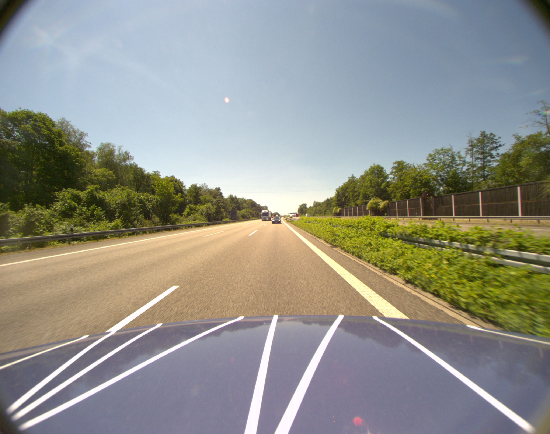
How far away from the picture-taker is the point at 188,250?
9.92m

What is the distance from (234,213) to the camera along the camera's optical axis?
68.7 metres

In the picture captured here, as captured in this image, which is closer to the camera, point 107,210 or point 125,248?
point 125,248

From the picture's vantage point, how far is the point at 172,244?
12470 mm

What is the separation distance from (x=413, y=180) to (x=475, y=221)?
1179 cm

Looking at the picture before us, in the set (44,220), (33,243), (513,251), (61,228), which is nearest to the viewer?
(513,251)

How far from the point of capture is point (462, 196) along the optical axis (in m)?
25.7

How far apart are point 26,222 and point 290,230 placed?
20289mm

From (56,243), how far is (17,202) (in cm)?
2475

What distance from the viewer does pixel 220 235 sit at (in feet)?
58.6

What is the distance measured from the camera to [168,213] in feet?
99.2

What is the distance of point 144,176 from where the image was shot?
55931 mm

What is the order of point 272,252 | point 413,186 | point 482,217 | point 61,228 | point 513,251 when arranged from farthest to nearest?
point 413,186 → point 482,217 → point 61,228 → point 272,252 → point 513,251

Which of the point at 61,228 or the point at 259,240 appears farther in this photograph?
the point at 61,228

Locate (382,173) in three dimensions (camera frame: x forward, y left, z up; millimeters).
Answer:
(48350, -26752, 11469)

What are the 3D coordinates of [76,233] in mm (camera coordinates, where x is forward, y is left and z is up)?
(15447, 15928, -1172)

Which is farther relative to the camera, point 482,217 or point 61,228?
point 482,217

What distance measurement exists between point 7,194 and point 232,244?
34022 millimetres

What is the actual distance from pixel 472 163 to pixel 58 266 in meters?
48.0

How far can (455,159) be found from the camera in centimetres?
3082

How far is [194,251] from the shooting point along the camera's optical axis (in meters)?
9.82

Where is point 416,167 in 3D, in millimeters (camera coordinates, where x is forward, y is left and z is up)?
(39125, -28386, 10396)

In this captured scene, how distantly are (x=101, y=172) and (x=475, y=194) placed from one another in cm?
6295
